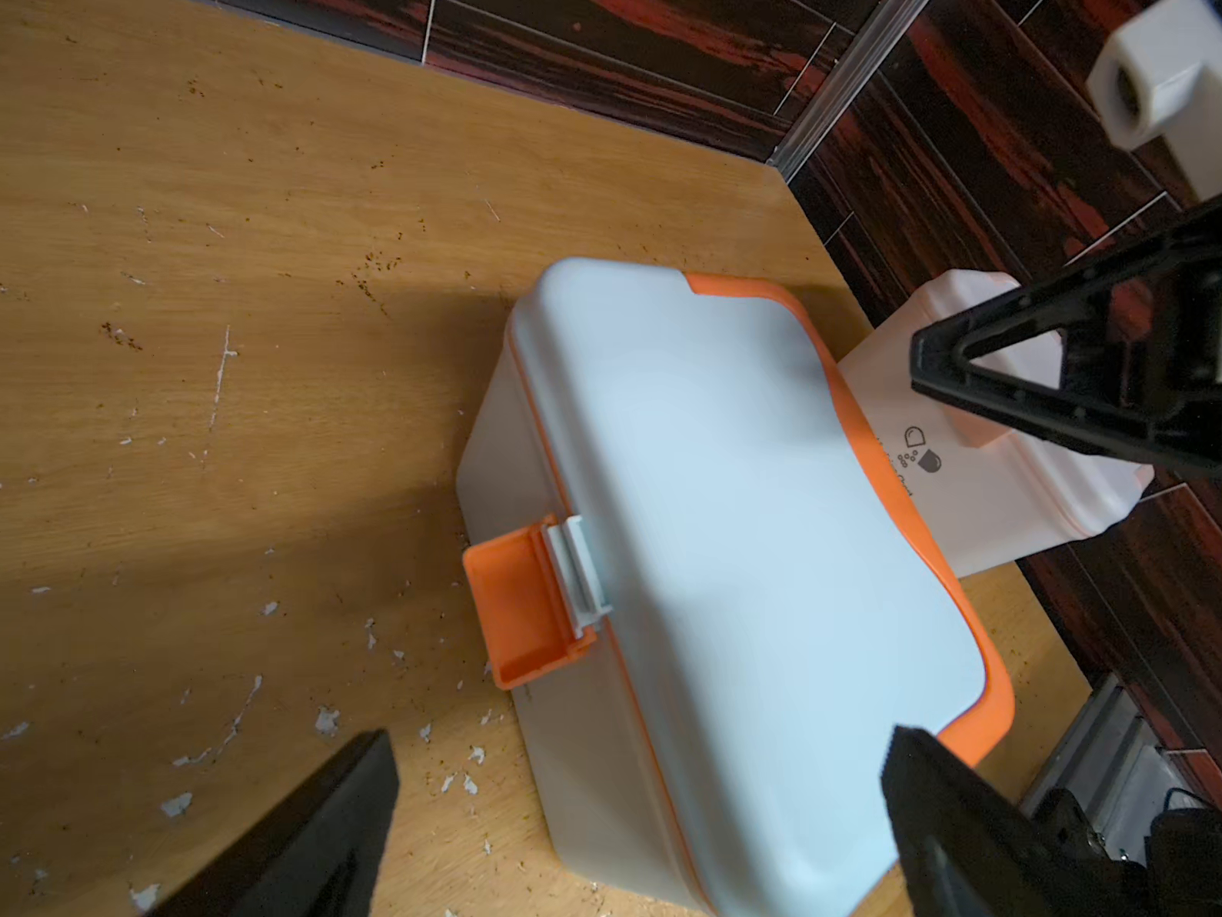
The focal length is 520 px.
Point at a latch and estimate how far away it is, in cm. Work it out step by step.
Pixel: (521, 609)
Endpoints: (479, 619), (600, 579)
Span in pixels = √((600 − 479)² + (619 − 579)²) = 127 px
True span ≈ 3.5 cm
Depth = focal length × true span / span in pixels = 520 × 3.5 / 127 = 14.3 cm
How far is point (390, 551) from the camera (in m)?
0.262
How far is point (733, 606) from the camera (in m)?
0.149
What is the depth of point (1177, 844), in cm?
28.9
